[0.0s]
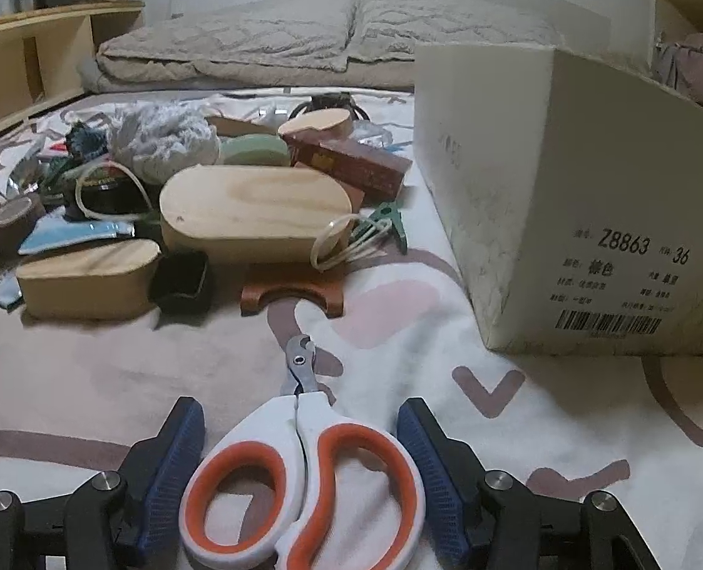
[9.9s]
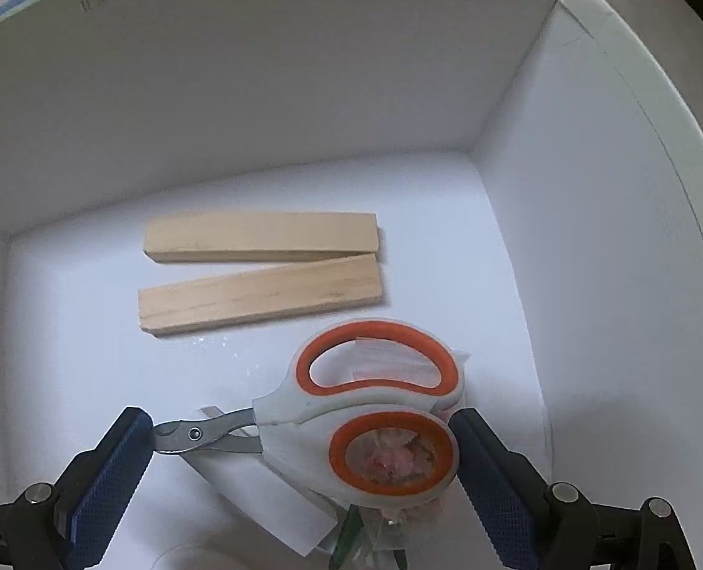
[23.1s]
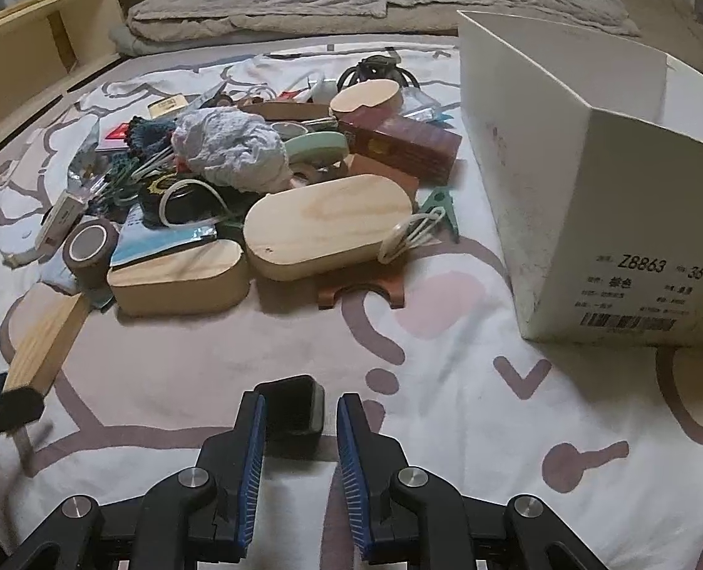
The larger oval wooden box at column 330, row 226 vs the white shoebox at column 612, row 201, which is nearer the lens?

the white shoebox

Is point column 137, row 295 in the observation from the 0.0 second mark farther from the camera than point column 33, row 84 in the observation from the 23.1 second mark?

no

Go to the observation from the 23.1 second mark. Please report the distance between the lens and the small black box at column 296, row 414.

133 mm

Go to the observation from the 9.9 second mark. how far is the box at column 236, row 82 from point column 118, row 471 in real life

132 mm

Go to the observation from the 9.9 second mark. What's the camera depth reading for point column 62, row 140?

116 mm

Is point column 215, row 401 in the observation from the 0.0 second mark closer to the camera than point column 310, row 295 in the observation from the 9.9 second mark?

yes

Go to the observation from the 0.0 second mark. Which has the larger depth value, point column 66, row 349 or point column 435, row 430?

point column 66, row 349

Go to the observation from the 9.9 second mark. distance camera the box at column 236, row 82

123 mm

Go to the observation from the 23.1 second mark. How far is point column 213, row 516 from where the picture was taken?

65 mm

